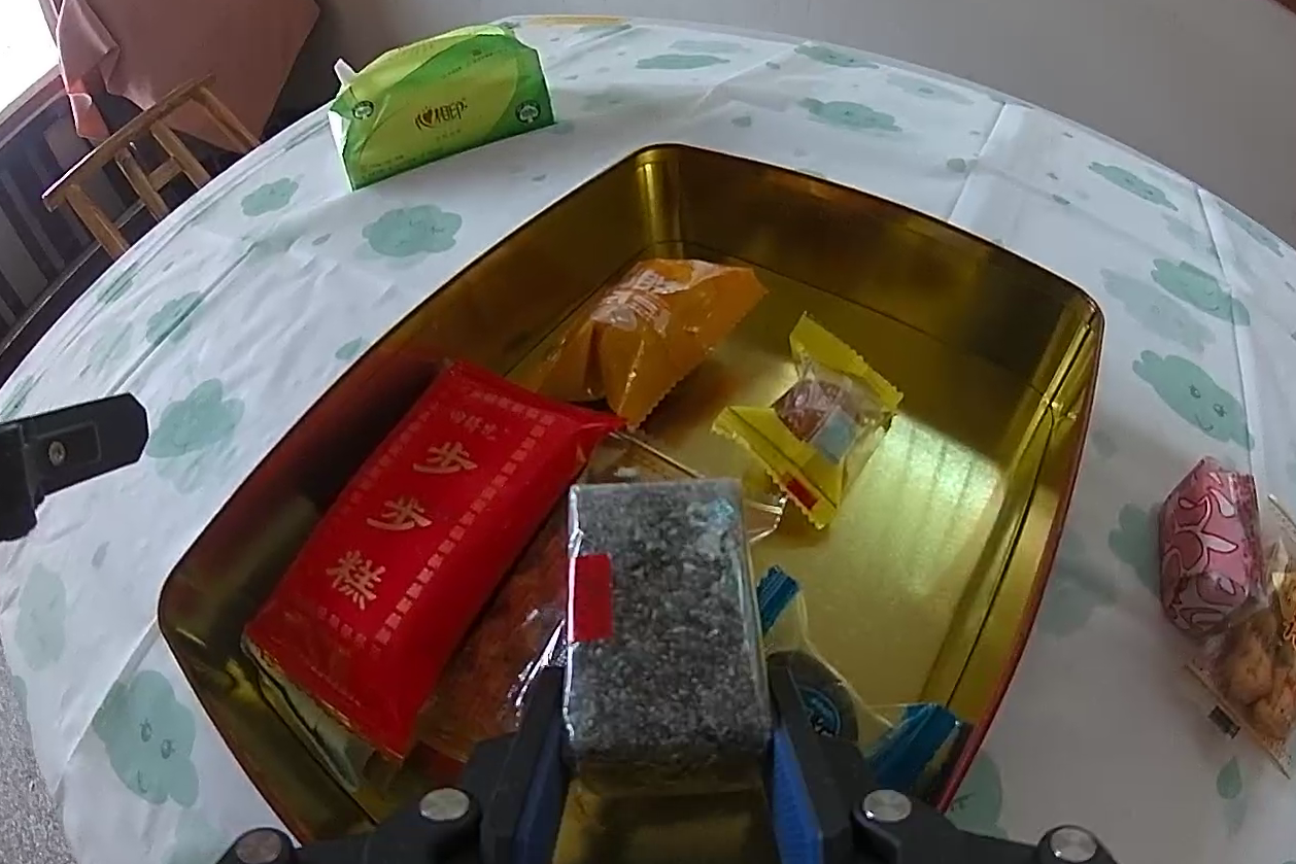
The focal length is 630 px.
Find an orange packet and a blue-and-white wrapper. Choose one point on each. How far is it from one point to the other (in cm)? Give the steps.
Orange packet: at (663, 321), depth ≈ 18.1 cm
Blue-and-white wrapper: at (912, 728), depth ≈ 12.6 cm
Offset across the image ≈ 11.8 cm
Depth offset = 18.1 − 12.6 = 5.5 cm
Distance = √(offset across the image² + depth offset²) = √(11.8² + 5.5²) = 13.0 cm
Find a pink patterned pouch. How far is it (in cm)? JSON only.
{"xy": [1205, 558], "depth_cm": 13.3}
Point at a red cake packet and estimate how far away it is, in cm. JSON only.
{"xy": [427, 548], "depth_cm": 14.7}
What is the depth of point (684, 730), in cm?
10.0
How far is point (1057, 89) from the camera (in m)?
0.720
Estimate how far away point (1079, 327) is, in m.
0.163
